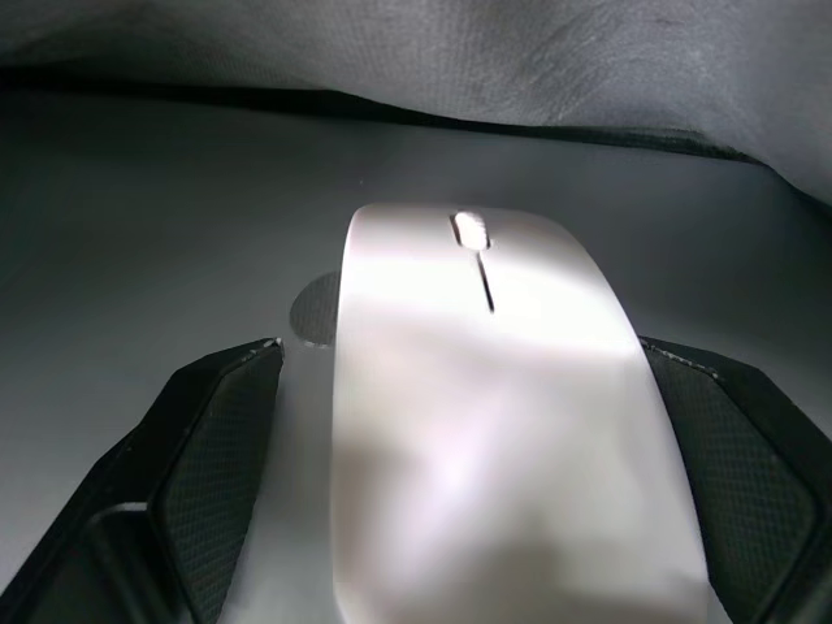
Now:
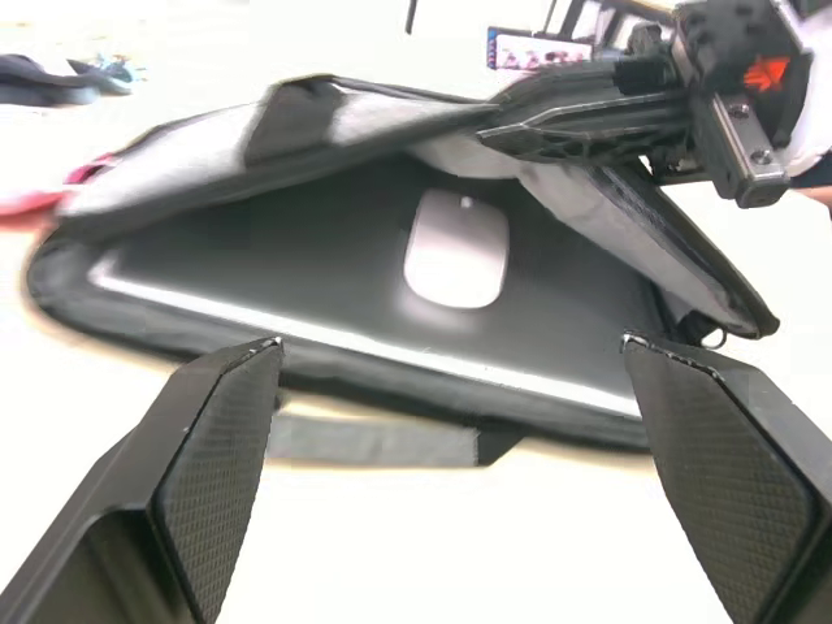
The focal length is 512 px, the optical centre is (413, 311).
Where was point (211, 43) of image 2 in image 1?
out of view
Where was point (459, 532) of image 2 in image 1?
out of view
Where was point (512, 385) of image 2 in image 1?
out of view
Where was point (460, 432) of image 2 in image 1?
out of view
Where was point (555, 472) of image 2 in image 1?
out of view
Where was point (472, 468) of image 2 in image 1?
out of view
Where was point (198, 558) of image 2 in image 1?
on the gripper
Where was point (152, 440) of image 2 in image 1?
on the gripper
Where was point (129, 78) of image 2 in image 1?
out of view
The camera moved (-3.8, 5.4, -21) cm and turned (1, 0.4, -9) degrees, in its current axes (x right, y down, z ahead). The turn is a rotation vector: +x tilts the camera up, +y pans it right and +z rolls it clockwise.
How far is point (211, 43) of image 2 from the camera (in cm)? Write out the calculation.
Same point in image 1: out of view, so can't triangulate
Depth by eye ≈ 55.3 cm
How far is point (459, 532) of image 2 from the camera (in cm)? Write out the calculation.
Same point in image 1: out of view, so can't triangulate
Depth by eye ≈ 21.0 cm
